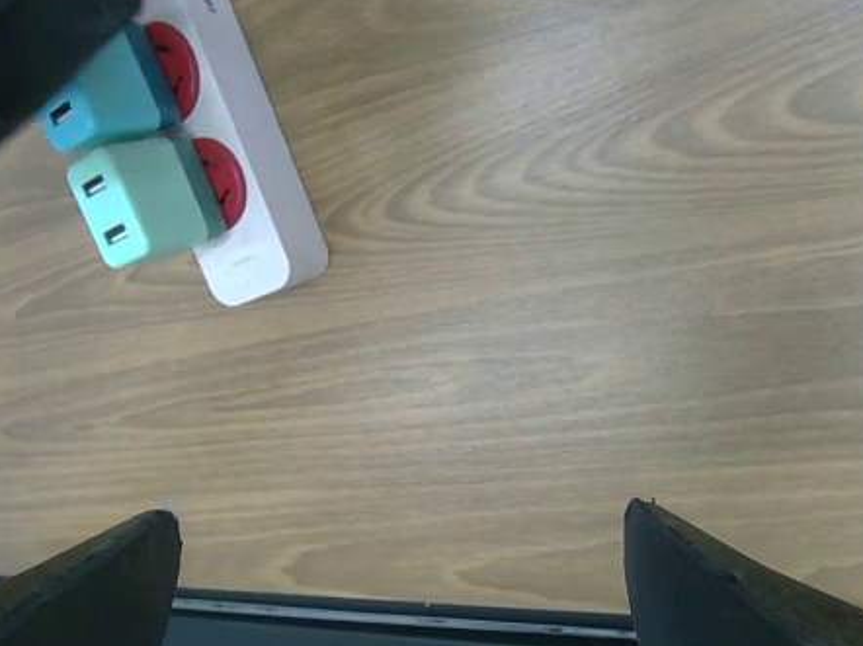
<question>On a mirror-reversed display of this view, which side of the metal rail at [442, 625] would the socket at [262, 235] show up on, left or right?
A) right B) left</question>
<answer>A) right</answer>
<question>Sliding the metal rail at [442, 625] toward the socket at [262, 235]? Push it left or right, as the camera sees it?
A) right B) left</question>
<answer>B) left</answer>
